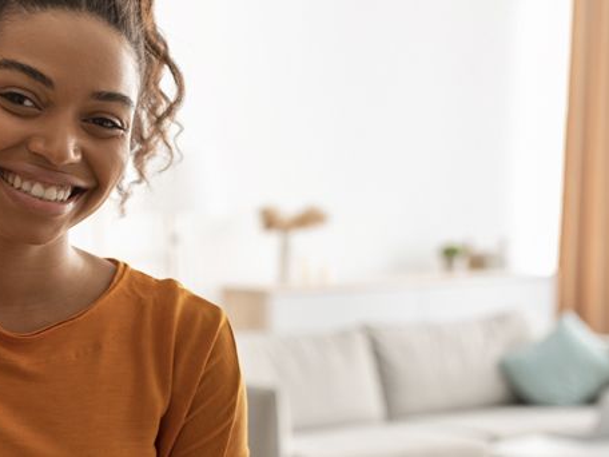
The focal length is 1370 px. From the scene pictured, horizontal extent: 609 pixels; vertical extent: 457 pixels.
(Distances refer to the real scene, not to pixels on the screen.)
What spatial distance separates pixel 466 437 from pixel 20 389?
150 inches

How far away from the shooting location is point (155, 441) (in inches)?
56.9

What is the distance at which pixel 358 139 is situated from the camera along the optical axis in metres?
6.38

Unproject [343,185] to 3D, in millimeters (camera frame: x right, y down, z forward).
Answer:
(181, -200, 6341)

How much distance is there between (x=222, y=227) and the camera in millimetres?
5795

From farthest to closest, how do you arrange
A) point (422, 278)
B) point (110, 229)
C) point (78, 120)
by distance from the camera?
point (422, 278) > point (110, 229) > point (78, 120)

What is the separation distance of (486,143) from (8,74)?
594 centimetres

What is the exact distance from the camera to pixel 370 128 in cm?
642

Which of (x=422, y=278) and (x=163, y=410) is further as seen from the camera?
(x=422, y=278)

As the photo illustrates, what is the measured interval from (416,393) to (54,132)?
4270 mm

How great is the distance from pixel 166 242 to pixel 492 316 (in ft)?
4.71

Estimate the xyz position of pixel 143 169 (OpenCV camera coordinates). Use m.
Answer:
(-0.18, -0.07, 1.55)

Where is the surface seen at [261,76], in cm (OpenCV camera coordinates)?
(-19, -65, 590)

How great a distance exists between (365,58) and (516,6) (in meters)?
1.12

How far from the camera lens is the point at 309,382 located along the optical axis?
493 cm

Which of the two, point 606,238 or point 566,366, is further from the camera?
point 606,238

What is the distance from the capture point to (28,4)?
1.27 m

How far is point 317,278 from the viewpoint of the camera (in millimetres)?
5890

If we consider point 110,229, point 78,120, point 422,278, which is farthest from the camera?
point 422,278

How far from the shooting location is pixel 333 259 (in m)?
6.31

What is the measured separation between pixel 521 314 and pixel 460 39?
156cm

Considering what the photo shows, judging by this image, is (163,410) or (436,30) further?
(436,30)

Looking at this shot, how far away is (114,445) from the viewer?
4.50 feet
